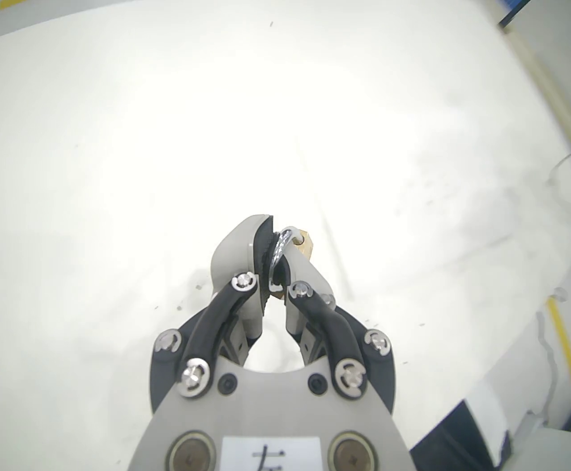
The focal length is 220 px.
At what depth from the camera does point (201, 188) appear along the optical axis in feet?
0.682

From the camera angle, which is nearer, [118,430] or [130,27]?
[118,430]

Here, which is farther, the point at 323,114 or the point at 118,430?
the point at 323,114

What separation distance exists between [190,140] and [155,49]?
4.52 inches

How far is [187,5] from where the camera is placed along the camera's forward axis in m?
0.230

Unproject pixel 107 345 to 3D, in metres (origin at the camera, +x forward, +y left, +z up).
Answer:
(0.169, 0.152, -0.095)

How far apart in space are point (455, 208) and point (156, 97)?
391mm

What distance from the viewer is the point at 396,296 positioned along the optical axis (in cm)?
25.0

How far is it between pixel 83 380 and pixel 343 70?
0.436 meters

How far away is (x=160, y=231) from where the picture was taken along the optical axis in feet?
0.632

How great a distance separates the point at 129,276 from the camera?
181 mm

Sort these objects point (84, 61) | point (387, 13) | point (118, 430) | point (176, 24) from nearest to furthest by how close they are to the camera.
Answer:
point (118, 430) → point (84, 61) → point (176, 24) → point (387, 13)

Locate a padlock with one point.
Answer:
(307, 246)

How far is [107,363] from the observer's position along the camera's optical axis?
16.7 cm

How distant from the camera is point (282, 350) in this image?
0.207 metres

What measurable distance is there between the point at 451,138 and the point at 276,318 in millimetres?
356

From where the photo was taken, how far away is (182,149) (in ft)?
0.682

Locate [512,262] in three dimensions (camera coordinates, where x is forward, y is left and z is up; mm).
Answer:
(314, -347, -41)
